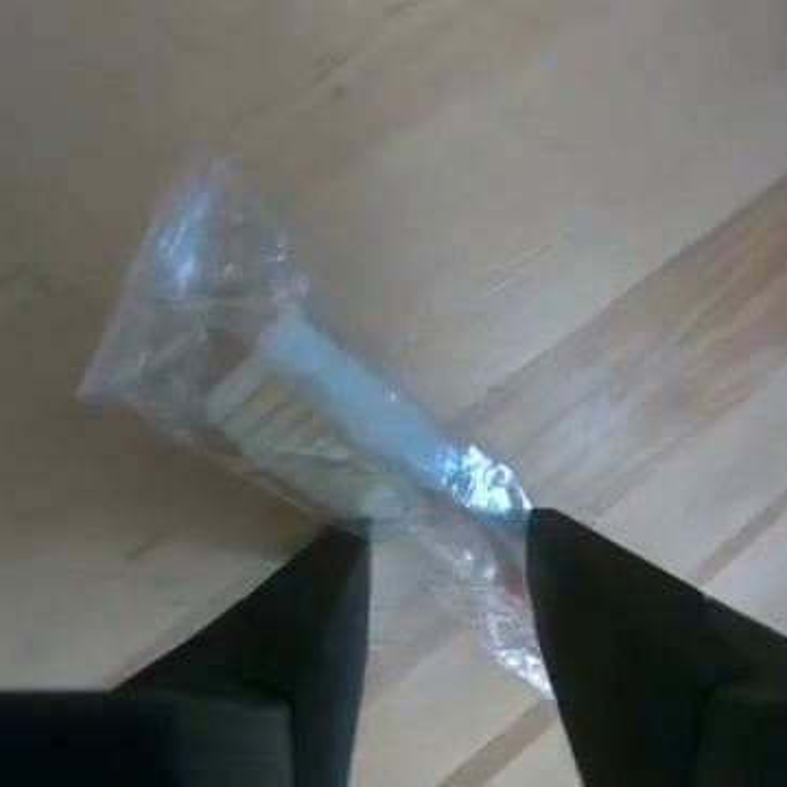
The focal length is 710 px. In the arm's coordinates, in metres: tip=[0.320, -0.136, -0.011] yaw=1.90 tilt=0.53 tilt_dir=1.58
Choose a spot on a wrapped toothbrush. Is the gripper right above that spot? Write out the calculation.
Wrapped toothbrush: pixel (342, 440)
Spot straight below the gripper: (444, 515)
Error right in the picture ≈ -0.016 m
Error up in the picture ≈ 0.018 m
Picture right, in the arm's axes = (cos(yaw), sin(yaw)) = (cos(1.90), sin(1.90)) = (-0.323, 0.946)
Picture up, in the arm's axes = (-sin(yaw), cos(yaw)) = (-0.946, -0.323)
Move = error right · picture right + error up · picture up = -0.016 · (-0.323, 0.946) + 0.018 · (-0.946, -0.323) = (-0.012, -0.021) m
Goal = tip + move = (0.320, -0.136) + (-0.012, -0.021) = (0.308, -0.157) m
Length of the move = √((-0.012)² + (-0.021)²) = 0.024 m
Lined up (within 0.02 m)? 0.024 ≥ 0.02, so no
